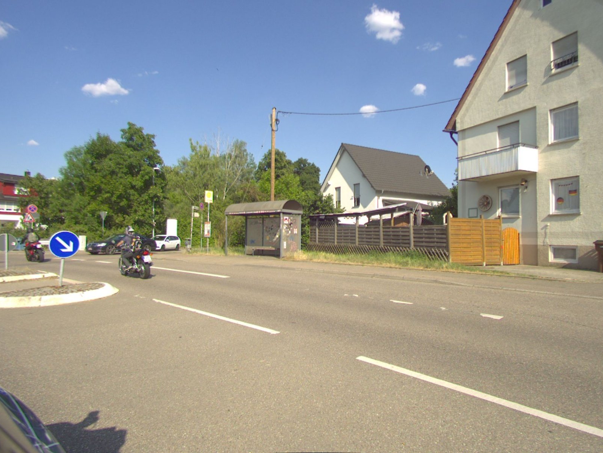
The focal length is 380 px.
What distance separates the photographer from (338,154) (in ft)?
123

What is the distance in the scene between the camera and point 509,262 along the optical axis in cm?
1521

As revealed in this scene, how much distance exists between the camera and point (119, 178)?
37.4 m

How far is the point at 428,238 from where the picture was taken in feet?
48.5

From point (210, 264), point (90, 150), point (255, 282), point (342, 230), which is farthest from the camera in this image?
point (90, 150)

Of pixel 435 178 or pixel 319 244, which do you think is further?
pixel 435 178

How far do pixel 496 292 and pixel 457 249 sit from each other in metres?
5.52

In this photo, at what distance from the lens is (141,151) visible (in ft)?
130

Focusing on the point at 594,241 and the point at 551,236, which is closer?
the point at 594,241

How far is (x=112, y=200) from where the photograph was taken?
35.9 m

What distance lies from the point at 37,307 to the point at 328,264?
398 inches

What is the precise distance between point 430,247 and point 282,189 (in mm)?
19647

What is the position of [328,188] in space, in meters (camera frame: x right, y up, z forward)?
(2.89, 3.94, 40.00)

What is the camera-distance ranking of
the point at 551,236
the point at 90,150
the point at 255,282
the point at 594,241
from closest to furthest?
the point at 255,282 < the point at 594,241 < the point at 551,236 < the point at 90,150

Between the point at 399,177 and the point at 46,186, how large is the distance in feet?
119

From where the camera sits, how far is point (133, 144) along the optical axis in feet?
132

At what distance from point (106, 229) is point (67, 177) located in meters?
6.21

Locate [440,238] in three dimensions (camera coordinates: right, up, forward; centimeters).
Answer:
(535, -44, 1428)

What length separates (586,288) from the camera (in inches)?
346

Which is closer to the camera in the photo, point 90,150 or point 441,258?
point 441,258

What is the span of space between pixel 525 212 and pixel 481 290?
8.19m

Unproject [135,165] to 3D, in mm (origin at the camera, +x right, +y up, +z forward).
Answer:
(-16311, 5864, 37907)

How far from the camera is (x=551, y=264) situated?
46.4 feet
